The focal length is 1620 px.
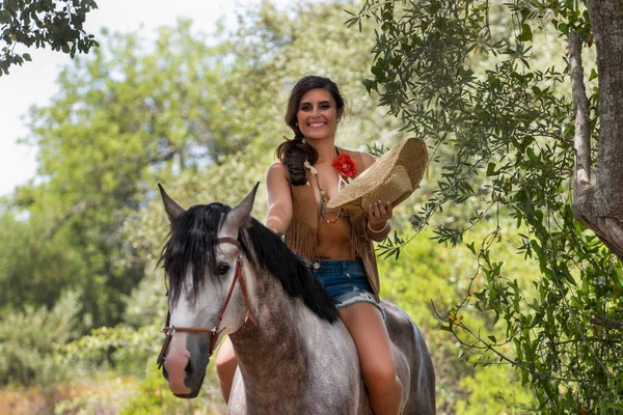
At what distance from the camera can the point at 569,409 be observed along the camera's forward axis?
8.60 metres

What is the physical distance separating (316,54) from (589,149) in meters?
27.4

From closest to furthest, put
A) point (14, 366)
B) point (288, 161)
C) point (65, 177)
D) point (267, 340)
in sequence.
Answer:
point (267, 340)
point (288, 161)
point (14, 366)
point (65, 177)

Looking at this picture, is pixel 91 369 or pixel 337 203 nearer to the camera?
pixel 337 203

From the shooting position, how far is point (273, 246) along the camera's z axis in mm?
7128

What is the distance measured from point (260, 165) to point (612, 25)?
3073 centimetres

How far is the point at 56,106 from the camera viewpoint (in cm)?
7685

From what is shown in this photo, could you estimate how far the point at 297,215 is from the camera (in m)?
8.43

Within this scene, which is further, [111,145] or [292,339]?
[111,145]

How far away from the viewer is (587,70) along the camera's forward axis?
21.6 m

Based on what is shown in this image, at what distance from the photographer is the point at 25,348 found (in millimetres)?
47109

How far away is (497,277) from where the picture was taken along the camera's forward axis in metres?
9.25

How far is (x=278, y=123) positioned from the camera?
36.6 metres

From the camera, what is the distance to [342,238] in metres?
8.53

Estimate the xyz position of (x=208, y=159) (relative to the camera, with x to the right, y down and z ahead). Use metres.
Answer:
(-4.74, -2.21, 74.15)

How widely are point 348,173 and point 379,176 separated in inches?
44.7

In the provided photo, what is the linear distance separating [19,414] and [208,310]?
36918 mm

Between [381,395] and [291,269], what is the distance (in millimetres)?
1012

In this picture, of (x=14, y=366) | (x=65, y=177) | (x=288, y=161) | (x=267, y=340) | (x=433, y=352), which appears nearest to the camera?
(x=267, y=340)

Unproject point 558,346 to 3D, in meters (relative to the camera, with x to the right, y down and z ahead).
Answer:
(1.41, 0.79, 9.23)

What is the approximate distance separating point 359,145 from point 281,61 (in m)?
7.27

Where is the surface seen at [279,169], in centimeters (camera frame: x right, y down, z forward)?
(-17, -20, 854)

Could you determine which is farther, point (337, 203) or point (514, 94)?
point (514, 94)
